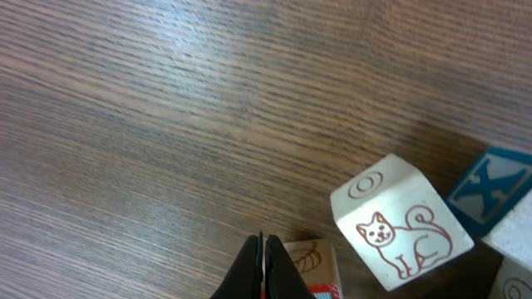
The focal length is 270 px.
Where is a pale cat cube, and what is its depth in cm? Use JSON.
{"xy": [405, 233], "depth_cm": 8.2}
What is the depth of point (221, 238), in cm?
12.8
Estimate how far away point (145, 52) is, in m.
0.118
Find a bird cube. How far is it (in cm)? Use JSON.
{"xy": [494, 187], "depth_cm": 8.7}
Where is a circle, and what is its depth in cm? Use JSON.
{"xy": [366, 183], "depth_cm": 9.6}
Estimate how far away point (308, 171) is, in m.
0.115
